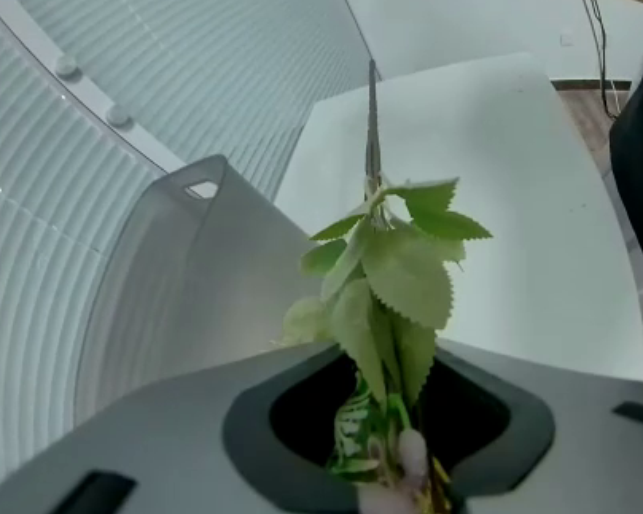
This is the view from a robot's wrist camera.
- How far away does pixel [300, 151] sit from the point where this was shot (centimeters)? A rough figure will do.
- ~58 centimeters
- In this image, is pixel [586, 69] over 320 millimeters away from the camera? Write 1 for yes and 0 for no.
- 1
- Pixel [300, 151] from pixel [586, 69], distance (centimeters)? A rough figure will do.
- ~175 centimeters
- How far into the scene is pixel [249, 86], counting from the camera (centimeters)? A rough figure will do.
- ~48 centimeters
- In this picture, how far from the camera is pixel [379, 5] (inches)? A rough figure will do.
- ~28 inches
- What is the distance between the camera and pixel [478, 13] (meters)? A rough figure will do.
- ~0.61 meters
